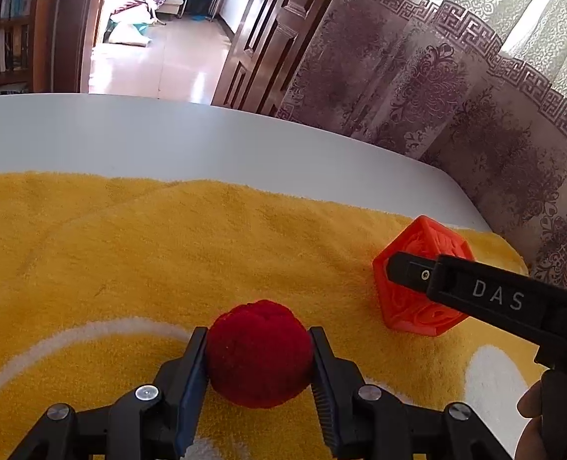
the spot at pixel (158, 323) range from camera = 123 mm
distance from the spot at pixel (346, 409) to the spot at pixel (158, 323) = 90 mm
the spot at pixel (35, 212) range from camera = 128 mm
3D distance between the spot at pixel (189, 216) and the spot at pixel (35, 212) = 93 mm
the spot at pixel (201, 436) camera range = 97 mm
